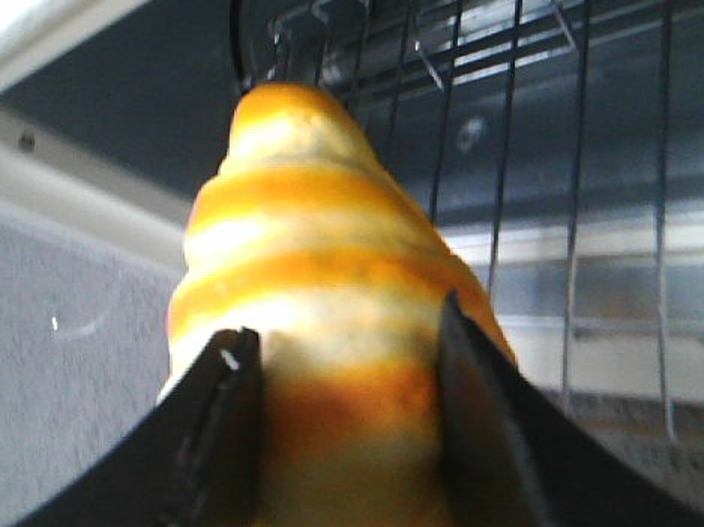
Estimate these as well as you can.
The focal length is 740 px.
The lateral shift required before the jaws line up with the bread is 0.2 inches to the left.
From where the picture was taken, the bread is about 4.2 inches away.
In the wrist view, the vertical jog that puts the tool tip in line with the bread is 0.9 inches up.
